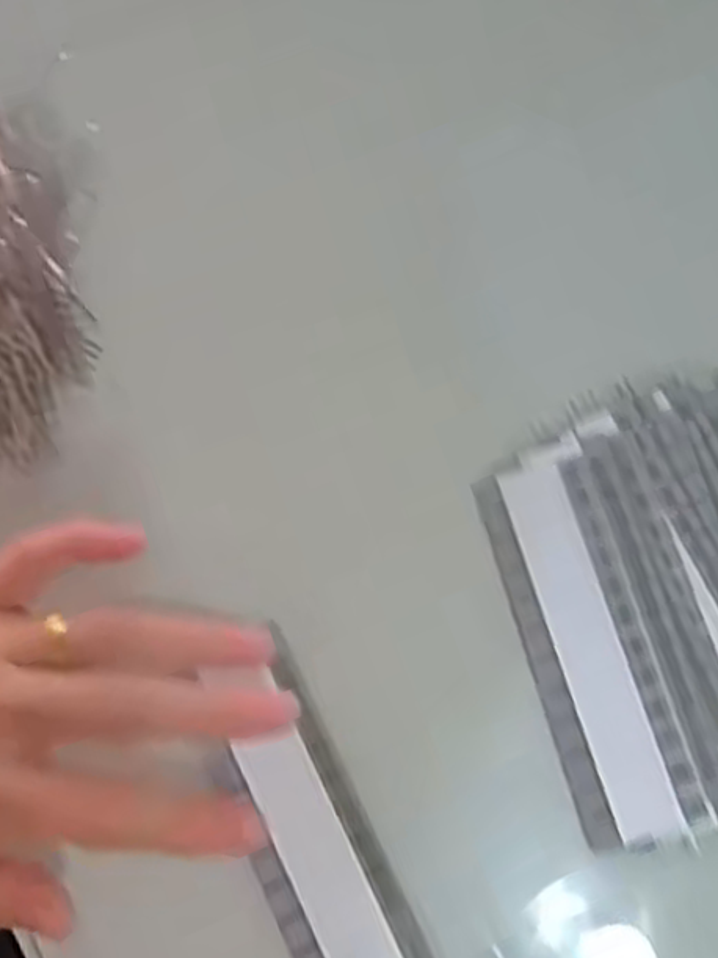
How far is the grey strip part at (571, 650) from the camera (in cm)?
35.0
